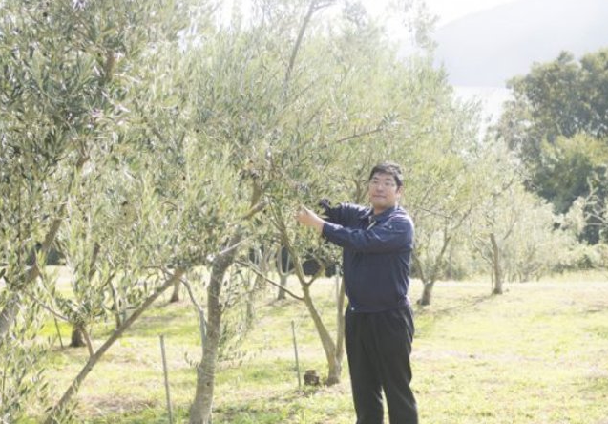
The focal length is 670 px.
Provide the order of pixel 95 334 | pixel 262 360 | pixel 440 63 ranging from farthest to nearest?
pixel 95 334 > pixel 262 360 > pixel 440 63

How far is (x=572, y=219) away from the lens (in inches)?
1732

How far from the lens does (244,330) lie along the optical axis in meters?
9.06

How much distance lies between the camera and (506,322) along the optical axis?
84.8 feet

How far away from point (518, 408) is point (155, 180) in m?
7.96

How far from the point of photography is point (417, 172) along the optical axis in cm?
1319

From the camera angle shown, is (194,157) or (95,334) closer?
(194,157)

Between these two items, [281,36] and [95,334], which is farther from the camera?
[95,334]

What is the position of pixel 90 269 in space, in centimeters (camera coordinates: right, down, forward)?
(-169, 46, 527)

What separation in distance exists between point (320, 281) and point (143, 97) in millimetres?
31211

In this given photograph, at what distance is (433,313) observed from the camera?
2818 centimetres

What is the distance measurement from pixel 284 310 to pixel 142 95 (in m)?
23.6

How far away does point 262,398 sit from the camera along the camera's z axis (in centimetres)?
1254

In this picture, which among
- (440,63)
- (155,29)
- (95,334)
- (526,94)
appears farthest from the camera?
(526,94)

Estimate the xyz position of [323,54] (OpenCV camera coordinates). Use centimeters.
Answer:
(30, -247, 1057)

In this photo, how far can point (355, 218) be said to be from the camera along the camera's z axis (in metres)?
7.41

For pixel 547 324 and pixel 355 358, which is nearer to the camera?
pixel 355 358

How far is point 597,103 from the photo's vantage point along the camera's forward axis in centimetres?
6132

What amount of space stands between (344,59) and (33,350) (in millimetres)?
7889

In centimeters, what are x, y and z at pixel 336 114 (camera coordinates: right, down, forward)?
(41, -125, 855)

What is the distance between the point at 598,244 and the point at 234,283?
126ft

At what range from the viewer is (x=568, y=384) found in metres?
13.4

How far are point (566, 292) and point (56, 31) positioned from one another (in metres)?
29.6
